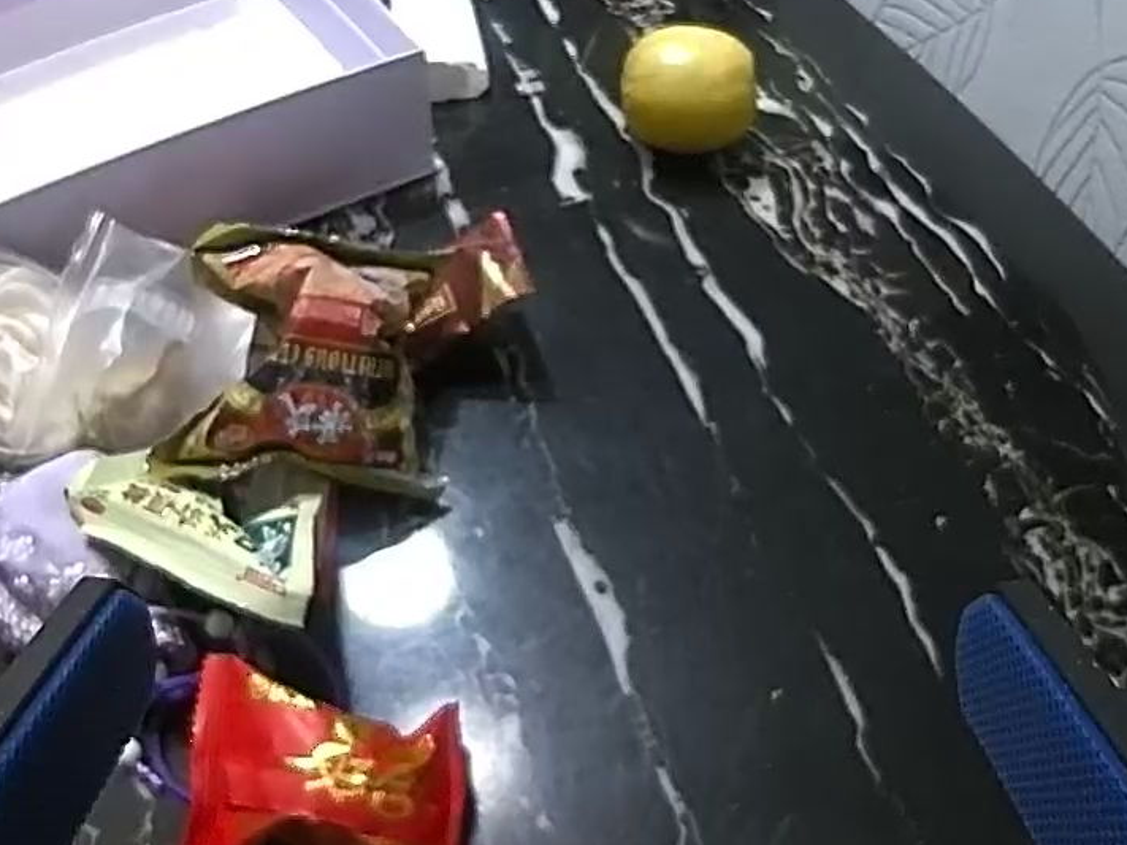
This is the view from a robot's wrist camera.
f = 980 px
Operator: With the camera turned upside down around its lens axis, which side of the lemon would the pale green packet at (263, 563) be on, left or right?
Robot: right
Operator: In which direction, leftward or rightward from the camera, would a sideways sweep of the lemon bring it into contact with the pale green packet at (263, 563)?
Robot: leftward
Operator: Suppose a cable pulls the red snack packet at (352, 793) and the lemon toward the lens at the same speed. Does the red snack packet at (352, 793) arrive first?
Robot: yes
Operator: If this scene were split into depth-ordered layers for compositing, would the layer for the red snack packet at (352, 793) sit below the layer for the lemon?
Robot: no
